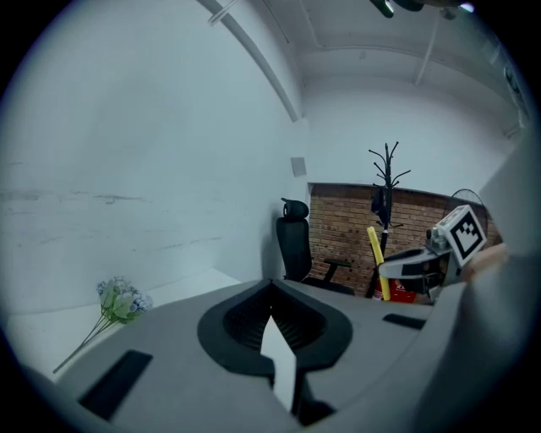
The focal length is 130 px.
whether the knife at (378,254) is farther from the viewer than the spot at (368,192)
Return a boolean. False
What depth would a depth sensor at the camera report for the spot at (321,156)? About 1.36m
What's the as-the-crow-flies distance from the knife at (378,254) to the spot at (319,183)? About 1.38m
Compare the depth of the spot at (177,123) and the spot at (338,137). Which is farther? The spot at (338,137)
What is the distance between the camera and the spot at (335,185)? About 1.47m
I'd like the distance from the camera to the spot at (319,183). About 1.43m
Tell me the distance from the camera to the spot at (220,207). About 0.57m
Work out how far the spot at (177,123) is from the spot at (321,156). About 1.43m
